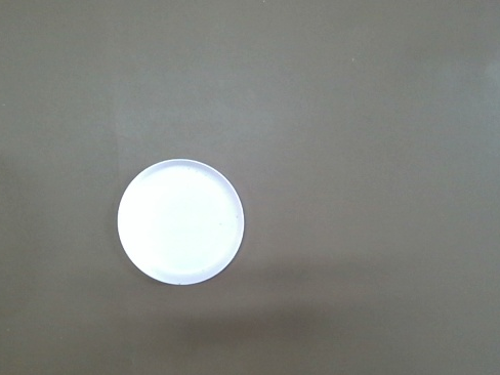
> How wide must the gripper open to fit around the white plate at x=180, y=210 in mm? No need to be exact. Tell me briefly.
Approximately 185 mm.
